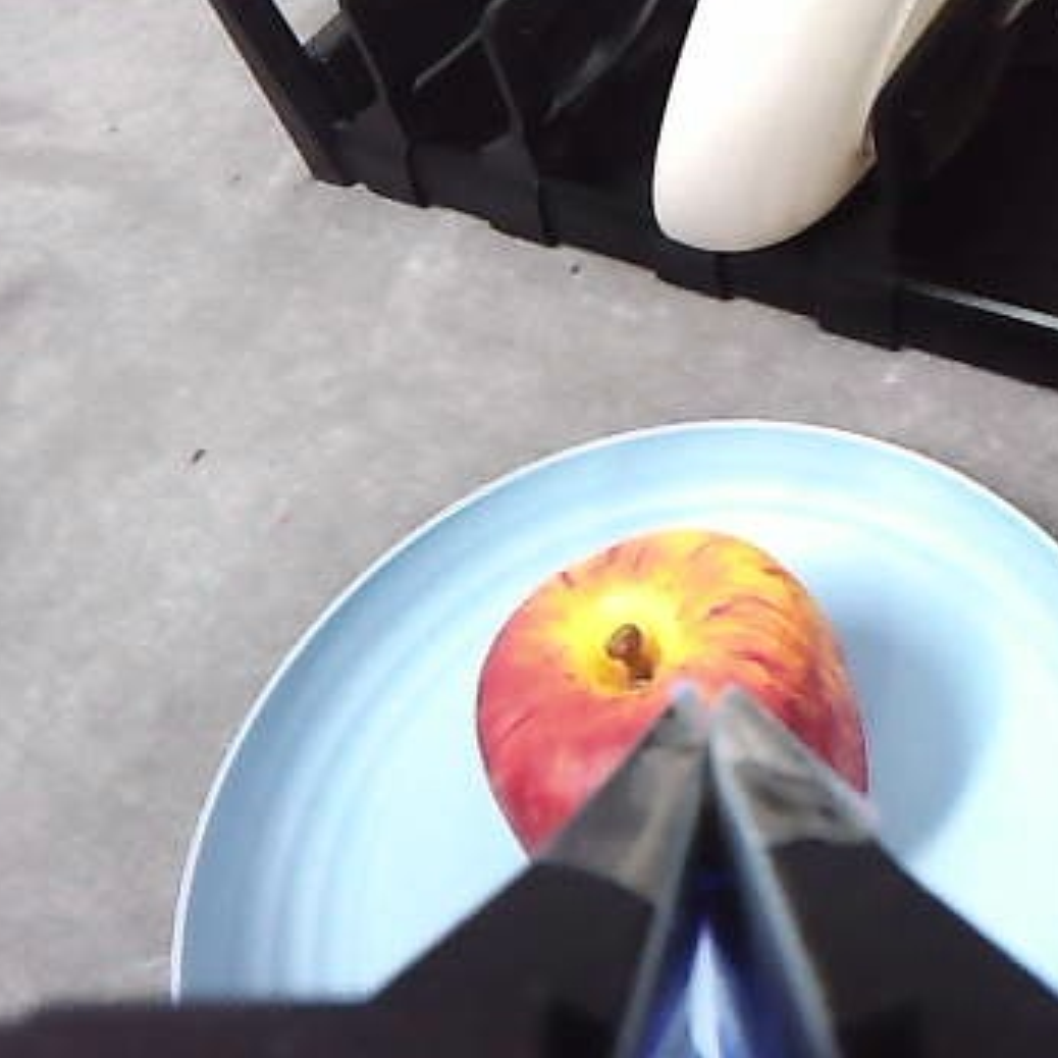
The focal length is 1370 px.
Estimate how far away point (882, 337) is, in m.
0.36
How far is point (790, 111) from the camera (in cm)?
26.5
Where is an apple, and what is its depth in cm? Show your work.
Position in the image: (668, 610)
Edges: (477, 713), (840, 646)
Size in pixels = sqrt((840 - 477)**2 + (713 - 646)**2) = 369 px
Physical size ~ 6.7 cm
Depth = focal length * physical size / size in pixels = 1370 * 6.7 / 369 = 24.9 cm
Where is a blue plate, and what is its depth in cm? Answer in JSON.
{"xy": [1028, 778], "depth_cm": 27.9}
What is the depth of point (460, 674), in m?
0.32
